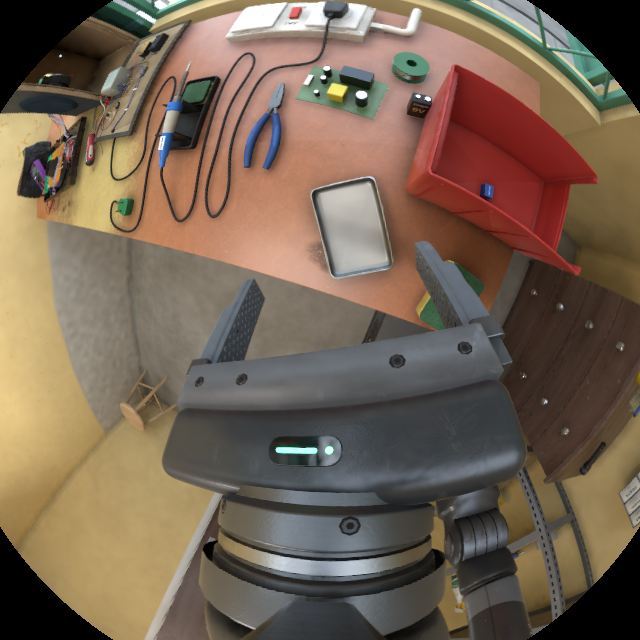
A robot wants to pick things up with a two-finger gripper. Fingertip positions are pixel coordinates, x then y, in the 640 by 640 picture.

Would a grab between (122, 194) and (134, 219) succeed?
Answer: Yes

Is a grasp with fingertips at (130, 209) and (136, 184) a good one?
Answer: No

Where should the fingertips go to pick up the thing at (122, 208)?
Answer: [[126, 219], [128, 193]]

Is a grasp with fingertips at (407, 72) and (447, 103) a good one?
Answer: No

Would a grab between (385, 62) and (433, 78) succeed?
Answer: Yes

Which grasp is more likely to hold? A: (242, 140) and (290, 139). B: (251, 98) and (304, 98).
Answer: A

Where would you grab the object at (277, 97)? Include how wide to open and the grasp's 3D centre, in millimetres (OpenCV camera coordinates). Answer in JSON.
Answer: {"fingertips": [[252, 124], [291, 124]], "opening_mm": 63, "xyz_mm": [-72, -288, 246]}

